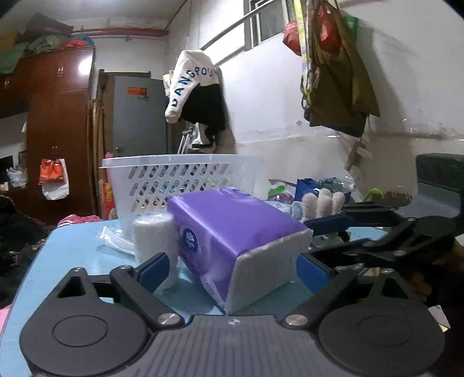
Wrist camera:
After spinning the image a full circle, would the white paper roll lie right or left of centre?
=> left
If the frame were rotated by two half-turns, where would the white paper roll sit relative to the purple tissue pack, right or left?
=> left
